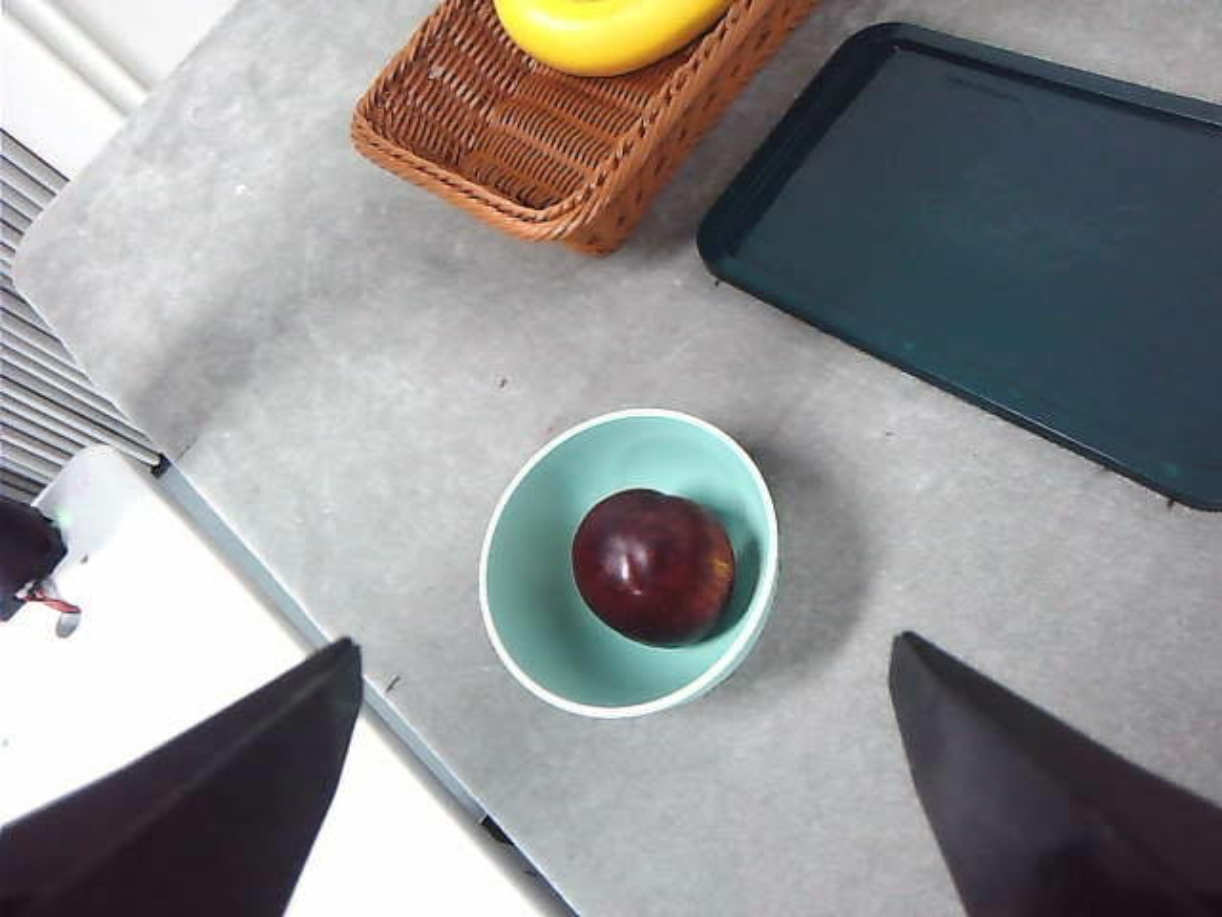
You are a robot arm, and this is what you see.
Which of these two is further from the camera: the banana, the plum?

banana

Depth-wise, the tray or the basket: which comes first?

tray

How far off is the bowl @ column 526, row 612 from the plum @ column 653, row 566 in millimeters? Number only.

68

What depth does the camera see the bowl at in millimeters? Number only.

351

Any idea how wide the plum is in millimeters? Number only.

63

